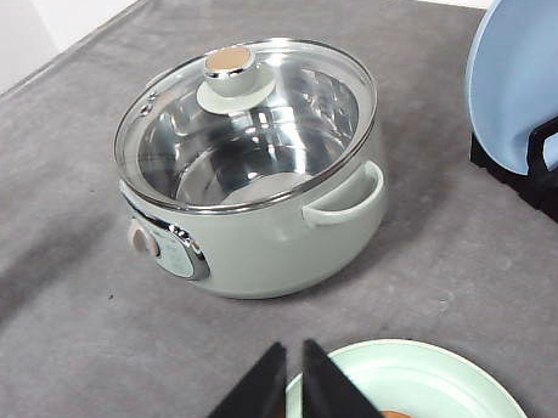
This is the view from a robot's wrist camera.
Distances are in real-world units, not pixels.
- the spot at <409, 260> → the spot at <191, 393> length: 0.231 meters.
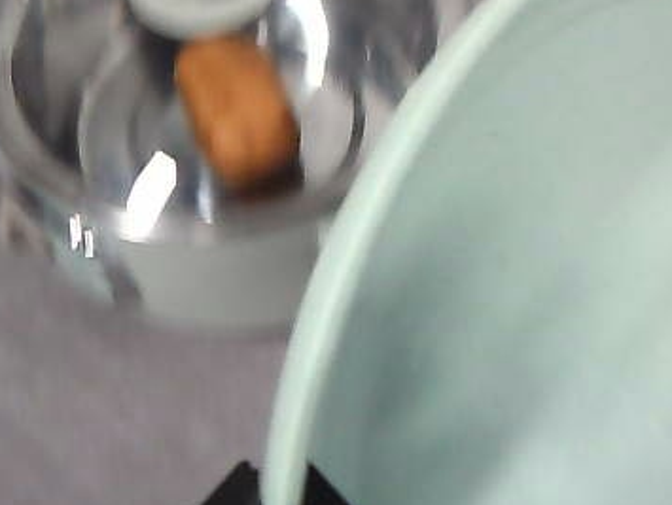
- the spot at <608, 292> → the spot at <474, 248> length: 0.038 meters.
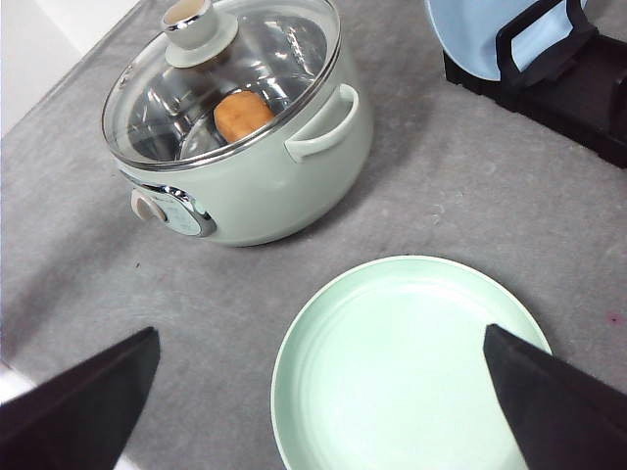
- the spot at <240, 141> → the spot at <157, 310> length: 0.213 meters.
